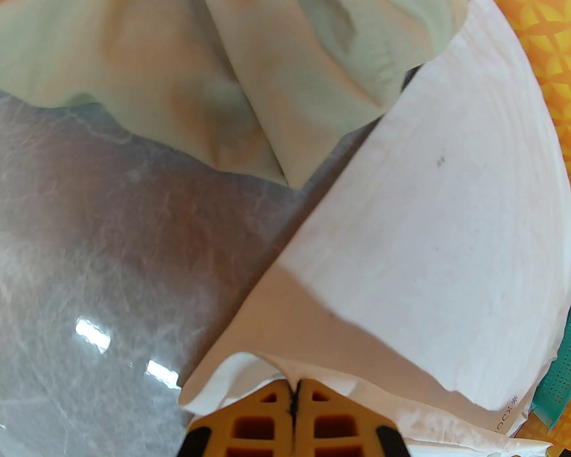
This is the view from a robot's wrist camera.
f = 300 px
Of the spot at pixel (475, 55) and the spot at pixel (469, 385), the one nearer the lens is the spot at pixel (475, 55).
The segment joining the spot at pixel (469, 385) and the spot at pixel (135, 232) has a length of 33 centimeters.
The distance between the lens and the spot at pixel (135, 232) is 11 centimeters.
